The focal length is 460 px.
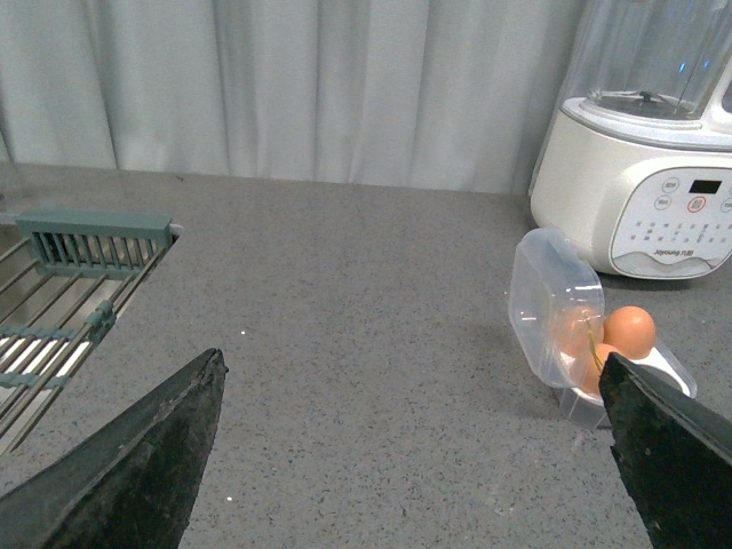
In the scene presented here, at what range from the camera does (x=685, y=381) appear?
35.7cm

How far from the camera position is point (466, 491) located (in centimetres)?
30.5

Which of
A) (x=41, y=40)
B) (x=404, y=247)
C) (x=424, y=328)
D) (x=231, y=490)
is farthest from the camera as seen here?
(x=41, y=40)

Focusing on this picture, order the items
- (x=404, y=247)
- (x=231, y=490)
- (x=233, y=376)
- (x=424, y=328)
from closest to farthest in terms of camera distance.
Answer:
1. (x=231, y=490)
2. (x=233, y=376)
3. (x=424, y=328)
4. (x=404, y=247)

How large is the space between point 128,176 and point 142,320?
40.1cm

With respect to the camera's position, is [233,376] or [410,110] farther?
[410,110]

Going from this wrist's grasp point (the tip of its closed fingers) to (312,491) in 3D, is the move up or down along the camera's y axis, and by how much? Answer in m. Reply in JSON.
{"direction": "down", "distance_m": 0.119}

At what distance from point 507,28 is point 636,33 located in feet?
0.55

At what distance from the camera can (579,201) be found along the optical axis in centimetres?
52.0

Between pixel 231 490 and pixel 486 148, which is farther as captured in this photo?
pixel 486 148

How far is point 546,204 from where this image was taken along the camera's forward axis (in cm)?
58.7

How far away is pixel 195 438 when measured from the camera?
8.5cm

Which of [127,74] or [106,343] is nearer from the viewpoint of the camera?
[106,343]

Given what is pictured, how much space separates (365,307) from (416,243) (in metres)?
0.16

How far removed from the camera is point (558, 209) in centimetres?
55.7

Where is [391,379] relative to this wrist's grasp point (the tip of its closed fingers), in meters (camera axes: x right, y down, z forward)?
(0.012, 0.064, 0.285)

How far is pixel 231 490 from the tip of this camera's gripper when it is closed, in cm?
24.7

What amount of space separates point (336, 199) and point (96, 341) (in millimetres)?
379

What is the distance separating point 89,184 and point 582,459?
0.75 m

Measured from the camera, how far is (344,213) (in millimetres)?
657

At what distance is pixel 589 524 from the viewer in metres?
0.29

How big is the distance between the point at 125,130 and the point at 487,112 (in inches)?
22.36

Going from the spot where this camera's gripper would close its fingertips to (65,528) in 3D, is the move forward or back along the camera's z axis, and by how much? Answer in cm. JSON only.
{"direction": "back", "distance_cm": 4.6}

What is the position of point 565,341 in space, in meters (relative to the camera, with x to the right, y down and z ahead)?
(0.143, 0.043, 0.325)

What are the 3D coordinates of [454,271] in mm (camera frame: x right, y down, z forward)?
(105, -12, 540)

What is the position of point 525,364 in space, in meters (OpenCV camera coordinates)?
(0.145, 0.075, 0.412)

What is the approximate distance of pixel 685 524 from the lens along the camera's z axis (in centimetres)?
7.5
